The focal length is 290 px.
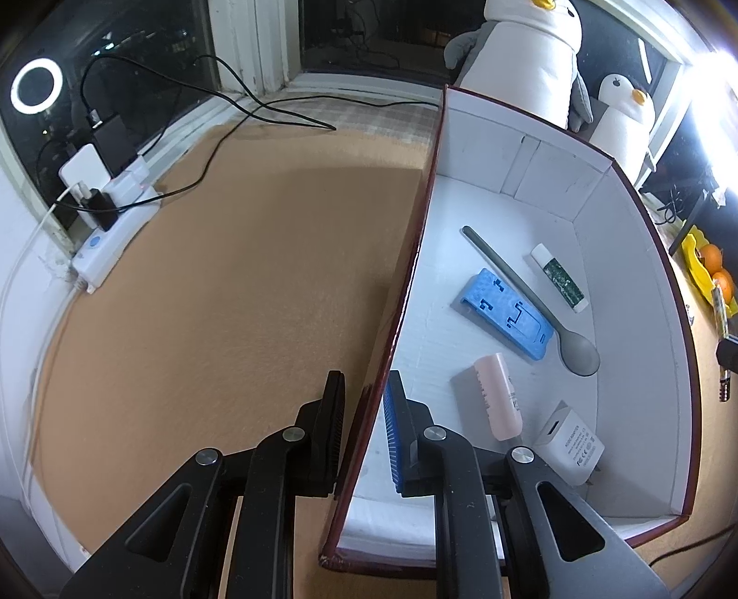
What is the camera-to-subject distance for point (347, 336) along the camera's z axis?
0.606ft

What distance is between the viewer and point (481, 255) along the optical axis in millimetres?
225

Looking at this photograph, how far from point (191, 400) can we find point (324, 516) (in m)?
0.112

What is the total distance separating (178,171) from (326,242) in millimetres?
239

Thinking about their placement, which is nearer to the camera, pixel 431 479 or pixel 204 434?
pixel 431 479

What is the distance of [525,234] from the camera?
0.246 metres

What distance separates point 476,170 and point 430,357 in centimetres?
20.4

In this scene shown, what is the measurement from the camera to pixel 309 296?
0.197 metres

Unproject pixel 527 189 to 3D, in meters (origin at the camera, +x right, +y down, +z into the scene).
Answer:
(0.171, -0.120, 0.258)

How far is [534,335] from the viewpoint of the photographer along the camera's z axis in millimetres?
186

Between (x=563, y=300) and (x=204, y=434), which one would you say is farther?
(x=563, y=300)

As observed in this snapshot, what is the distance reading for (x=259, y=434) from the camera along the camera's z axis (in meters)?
0.149

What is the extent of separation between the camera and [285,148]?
29.4cm

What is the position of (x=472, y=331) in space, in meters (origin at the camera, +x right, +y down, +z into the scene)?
(0.072, 0.022, 0.190)

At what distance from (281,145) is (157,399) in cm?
29.8

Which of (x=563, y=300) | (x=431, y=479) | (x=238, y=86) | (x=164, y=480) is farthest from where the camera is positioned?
(x=238, y=86)

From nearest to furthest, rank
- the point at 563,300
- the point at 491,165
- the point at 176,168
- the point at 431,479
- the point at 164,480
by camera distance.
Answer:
the point at 431,479 → the point at 164,480 → the point at 563,300 → the point at 491,165 → the point at 176,168

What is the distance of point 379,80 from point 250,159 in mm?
294

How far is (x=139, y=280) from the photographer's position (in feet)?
0.638

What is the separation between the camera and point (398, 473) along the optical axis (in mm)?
68

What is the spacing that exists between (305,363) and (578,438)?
18.7 cm

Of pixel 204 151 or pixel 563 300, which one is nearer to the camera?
pixel 563 300

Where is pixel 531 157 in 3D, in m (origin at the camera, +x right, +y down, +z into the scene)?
(0.162, -0.142, 0.226)
